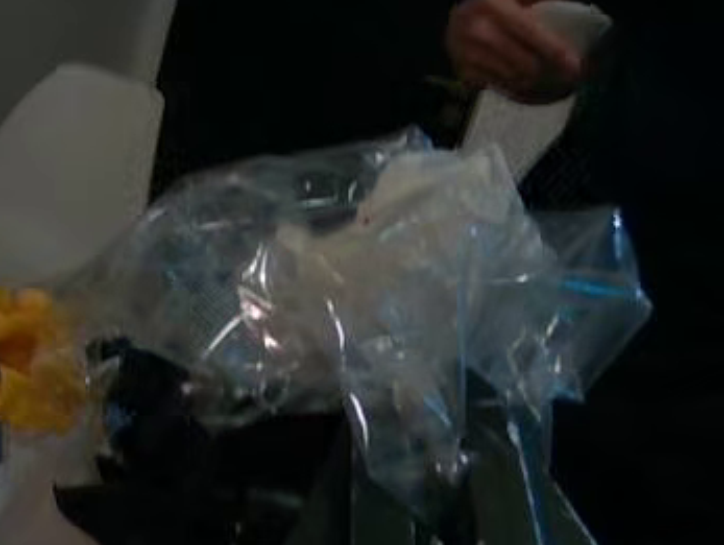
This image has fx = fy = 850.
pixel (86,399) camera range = 12 cm.
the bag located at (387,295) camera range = 10 cm.
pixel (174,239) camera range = 12 cm.
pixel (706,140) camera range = 75 cm.
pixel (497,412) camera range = 9 cm.
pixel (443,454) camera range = 9 cm.
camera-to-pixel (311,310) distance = 11 cm.
